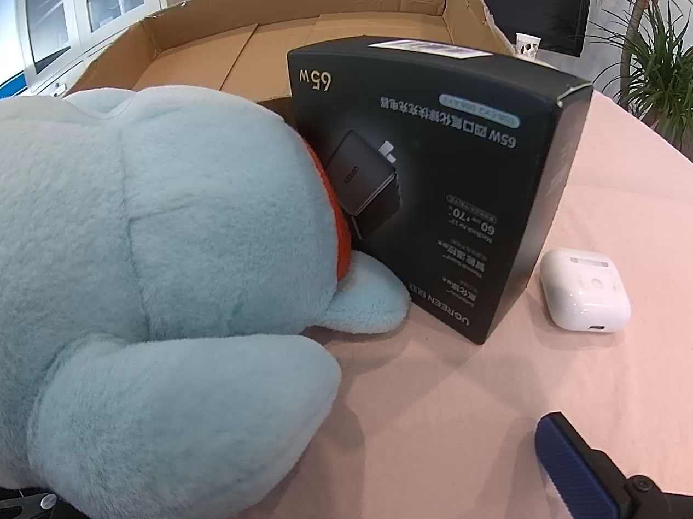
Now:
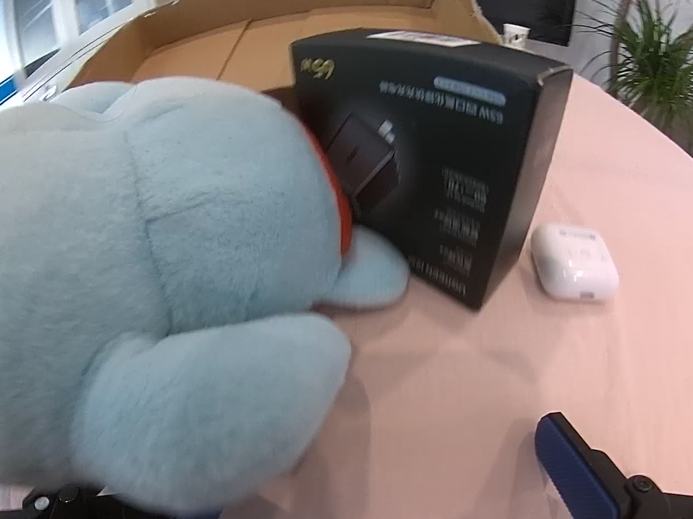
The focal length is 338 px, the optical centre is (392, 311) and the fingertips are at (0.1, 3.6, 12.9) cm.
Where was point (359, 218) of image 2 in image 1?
[358, 242]
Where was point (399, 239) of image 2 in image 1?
[399, 268]
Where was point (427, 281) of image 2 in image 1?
[429, 309]
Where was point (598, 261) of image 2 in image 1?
[609, 291]
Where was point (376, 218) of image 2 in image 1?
[376, 244]
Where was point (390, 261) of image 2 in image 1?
[389, 288]
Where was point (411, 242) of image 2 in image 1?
[412, 271]
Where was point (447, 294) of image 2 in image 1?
[449, 324]
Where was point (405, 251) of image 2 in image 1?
[405, 280]
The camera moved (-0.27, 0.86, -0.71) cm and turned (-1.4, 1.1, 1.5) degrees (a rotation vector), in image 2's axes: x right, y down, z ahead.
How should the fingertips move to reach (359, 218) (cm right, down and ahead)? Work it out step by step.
Same point in image 1: (358, 242)
Lens distortion: small
Without the rotation = (358, 242) rotated by (1.4, -1.1, -1.5) degrees = (349, 234)
Parallax in y = 234 − 218 = 16 px
Pixels from centre = 234 − 311 = -77 px
Depth = (focal length × move down − pixels from centre × move ahead) / parallax = (338 × 0.86 − (-77) × (-0.71)) / 16 = (290.68 − 54.67) / 16 = 236.01 / 16 = 14.8 cm
Right of the camera = (x − centre x) × depth / focal length = (359 − 392) × 14.8 / 338 = -1.4 cm
Down from the camera = (y − centre y) × depth / focal length = (218 − 311) × 14.8 / 338 = -4.1 cm
From the fingertips = (right, down, depth) − fingertips = (-1.4, -4.1, 14.8) − (0.1, 3.6, 12.9) = (-1.5, -7.7, 1.9) cm
Between the fingers? no
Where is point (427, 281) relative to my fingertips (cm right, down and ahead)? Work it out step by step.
Same point in image 1: (429, 309)
Lens distortion: small
Without the rotation = (429, 309) rotated by (1.4, -1.1, -1.5) degrees = (422, 300)
Parallax in y = 300 − 281 = 19 px
Pixels from centre = 300 − 311 = -11 px
Depth = (focal length × move down − pixels from centre × move ahead) / parallax = (338 × 0.86 − (-11) × (-0.71)) / 19 = (290.68 − 7.81) / 19 = 282.87 / 19 = 14.9 cm
Right of the camera = (x − centre x) × depth / focal length = (427 − 392) × 14.9 / 338 = 1.5 cm
Down from the camera = (y − centre y) × depth / focal length = (281 − 311) × 14.9 / 338 = -1.3 cm
From the fingertips = (right, down, depth) − fingertips = (1.5, -1.3, 14.9) − (0.1, 3.6, 12.9) = (1.4, -4.9, 2.0) cm
Between the fingers? no
